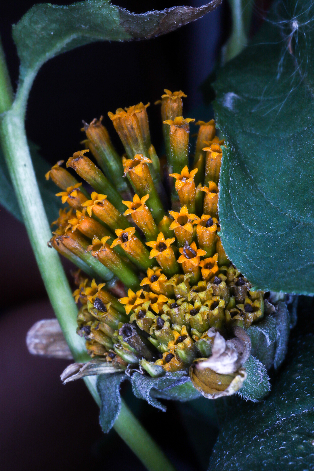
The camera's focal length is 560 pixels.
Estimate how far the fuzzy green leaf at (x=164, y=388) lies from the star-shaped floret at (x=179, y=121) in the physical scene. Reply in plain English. Best guess: 3.6cm.
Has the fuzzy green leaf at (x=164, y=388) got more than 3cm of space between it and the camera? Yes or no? Yes.
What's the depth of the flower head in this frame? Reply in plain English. 7.3cm from the camera.
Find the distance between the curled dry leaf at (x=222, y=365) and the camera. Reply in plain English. It's 6.0cm away.
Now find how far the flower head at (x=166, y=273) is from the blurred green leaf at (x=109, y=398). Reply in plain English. Roughly 1.8cm in a straight line.
